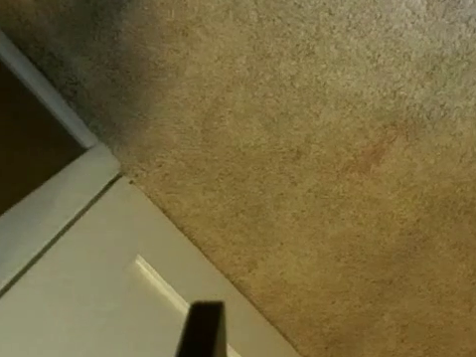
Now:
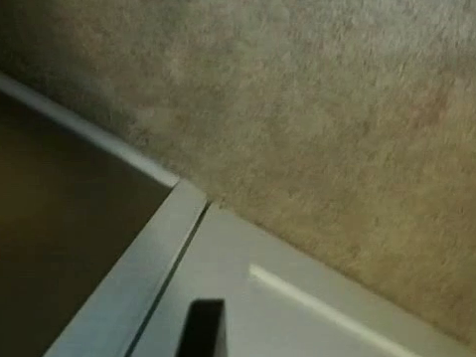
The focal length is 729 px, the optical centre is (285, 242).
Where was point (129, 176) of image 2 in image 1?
[45, 122]
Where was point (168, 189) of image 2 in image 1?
[82, 148]
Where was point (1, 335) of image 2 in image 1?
out of view
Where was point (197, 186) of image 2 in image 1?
[113, 154]
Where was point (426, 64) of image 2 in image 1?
[374, 114]
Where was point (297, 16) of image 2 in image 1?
[264, 24]
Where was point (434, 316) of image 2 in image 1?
[305, 352]
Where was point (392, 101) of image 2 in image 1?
[330, 138]
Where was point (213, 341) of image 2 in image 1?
on the gripper
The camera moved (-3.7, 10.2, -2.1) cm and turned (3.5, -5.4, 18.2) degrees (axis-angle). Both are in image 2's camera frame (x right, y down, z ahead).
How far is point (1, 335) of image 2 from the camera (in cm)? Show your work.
Same point in image 1: out of view, so can't triangulate
Depth ≈ 64.4 cm
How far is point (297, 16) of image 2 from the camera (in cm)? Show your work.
Same point in image 1: (264, 24)
Lens distortion: small
With the camera's turn undone = (264, 24) rotated by (-3.5, 5.4, -18.2) degrees = (272, 78)
Parallax in y = 78 - 16 = 62 px
Pixels from centre = 78 - 242 = -164 px
Depth = (focal length × move down - pixels from centre × move ahead) / parallax = (729 × 10.2 - (-164) × (-2.1)) / 62 = (7435.8 - 344.4) / 62 = 7091.4 / 62 = 114.4 cm
